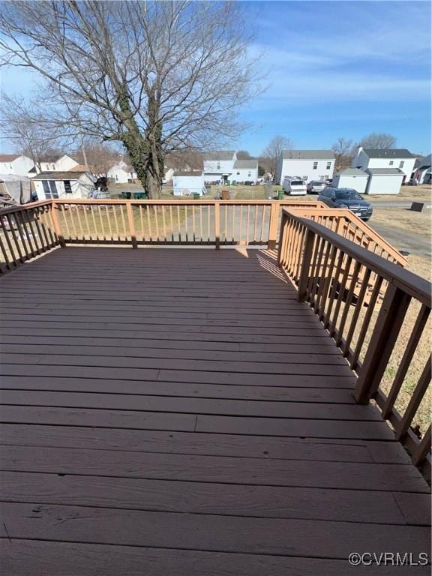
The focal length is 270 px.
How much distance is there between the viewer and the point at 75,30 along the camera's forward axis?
8.56 meters

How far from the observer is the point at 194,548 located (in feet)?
3.23

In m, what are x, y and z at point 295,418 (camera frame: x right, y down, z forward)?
(0.44, 0.73, 1.49)

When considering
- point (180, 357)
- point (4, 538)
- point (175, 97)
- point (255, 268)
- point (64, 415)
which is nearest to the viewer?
point (4, 538)

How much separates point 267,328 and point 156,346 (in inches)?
37.9

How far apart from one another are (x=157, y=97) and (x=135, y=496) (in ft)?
39.8

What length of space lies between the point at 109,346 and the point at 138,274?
1651 mm

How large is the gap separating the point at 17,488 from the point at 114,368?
0.79 metres

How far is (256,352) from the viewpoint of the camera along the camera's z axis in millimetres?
2045

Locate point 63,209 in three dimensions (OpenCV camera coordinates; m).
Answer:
(-2.66, -1.36, 4.66)

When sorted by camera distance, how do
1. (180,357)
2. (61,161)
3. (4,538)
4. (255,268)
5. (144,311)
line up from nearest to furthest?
(4,538) → (180,357) → (144,311) → (255,268) → (61,161)

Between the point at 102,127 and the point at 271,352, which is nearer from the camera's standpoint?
the point at 271,352

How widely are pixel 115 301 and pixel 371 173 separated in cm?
3241

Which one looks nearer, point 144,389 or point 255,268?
point 144,389

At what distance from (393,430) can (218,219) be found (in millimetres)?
3710

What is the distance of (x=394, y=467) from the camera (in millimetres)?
1230

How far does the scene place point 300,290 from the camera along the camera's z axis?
2.83 m

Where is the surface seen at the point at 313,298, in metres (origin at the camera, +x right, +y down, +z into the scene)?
(0.97, 0.11, 2.65)

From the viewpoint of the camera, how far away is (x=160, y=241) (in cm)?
501

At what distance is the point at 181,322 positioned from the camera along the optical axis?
247 centimetres

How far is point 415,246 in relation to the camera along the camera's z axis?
9.95 metres

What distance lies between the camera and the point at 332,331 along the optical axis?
2.18m

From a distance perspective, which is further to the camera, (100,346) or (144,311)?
(144,311)
